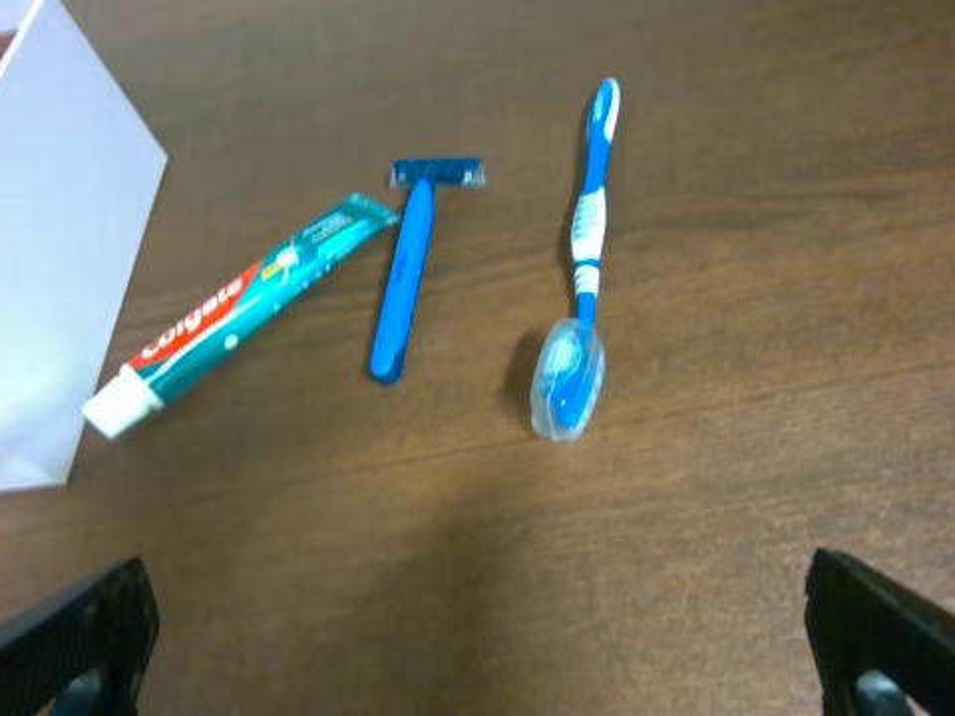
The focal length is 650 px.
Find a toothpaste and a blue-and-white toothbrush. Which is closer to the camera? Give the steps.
Toothpaste: pixel (197, 341), depth ≈ 24.7 cm
Blue-and-white toothbrush: pixel (564, 384), depth ≈ 20.7 cm
Compare the depths: 20.7 < 24.7
Closer: blue-and-white toothbrush
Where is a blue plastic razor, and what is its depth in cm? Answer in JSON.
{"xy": [458, 170], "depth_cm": 29.0}
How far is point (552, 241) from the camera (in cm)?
26.6
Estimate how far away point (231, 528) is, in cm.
22.1
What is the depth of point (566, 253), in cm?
26.1
